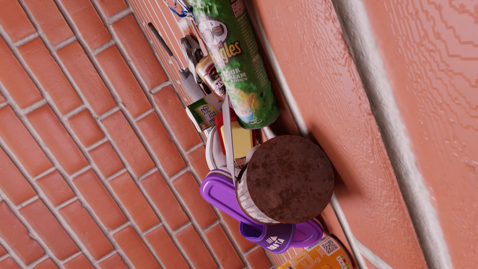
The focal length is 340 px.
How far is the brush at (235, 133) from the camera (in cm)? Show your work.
Edge pixels: (230, 108), (243, 157)
True size parallel to the image plane ~ 11.7 cm
Size in the image = sqrt((243 - 230)**2 + (157 - 108)**2) = 51 px
Distance = focal length * true size / size in the image = 340 * 11.7 / 51 = 78.0 cm
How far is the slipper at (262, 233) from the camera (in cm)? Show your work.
Edge pixels: (201, 182), (315, 242)
True size parallel to the image plane ~ 25.9 cm
Size in the image = sqrt((315 - 201)**2 + (242 - 182)**2) = 129 px
Distance = focal length * true size / size in the image = 340 * 25.9 / 129 = 68.3 cm
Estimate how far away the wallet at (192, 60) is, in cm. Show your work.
Edge pixels: (186, 34), (203, 82)
True size parallel to the image plane ~ 13.5 cm
Size in the image = sqrt((203 - 186)**2 + (82 - 34)**2) = 51 px
Distance = focal length * true size / size in the image = 340 * 13.5 / 51 = 90.0 cm
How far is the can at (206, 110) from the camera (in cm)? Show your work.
Edge pixels: (191, 120), (223, 102)
True size parallel to the image plane ~ 8.3 cm
Size in the image = sqrt((223 - 191)**2 + (120 - 102)**2) = 37 px
Distance = focal length * true size / size in the image = 340 * 8.3 / 37 = 76.3 cm
